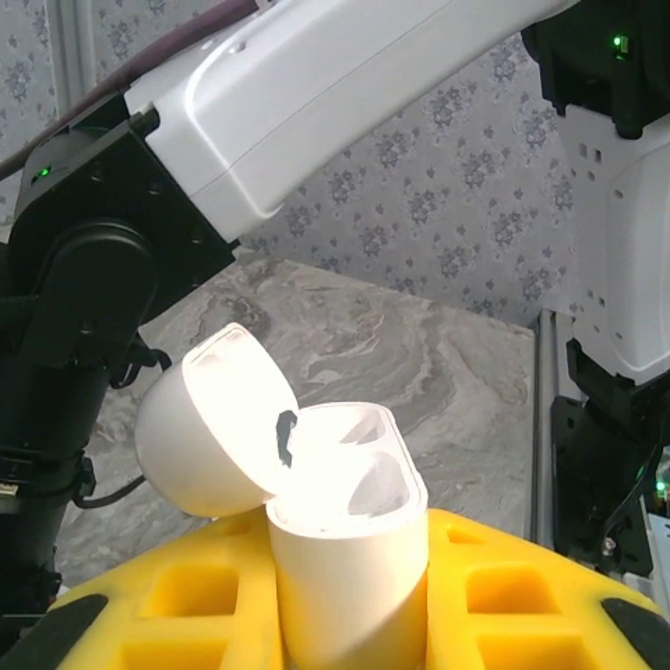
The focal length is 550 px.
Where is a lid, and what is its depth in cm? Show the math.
Position in the image: (208, 445)
Edges: (172, 367), (268, 499)
Size in pixels = √((268 - 172)² + (499 - 367)²) = 163 px
Real size ≈ 2.0 cm
Depth = focal length · real size / size in pixels = 550 · 2.0 / 163 = 6.7 cm
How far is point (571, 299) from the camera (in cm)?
73.9
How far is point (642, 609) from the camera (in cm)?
6.0
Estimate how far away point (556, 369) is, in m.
0.630
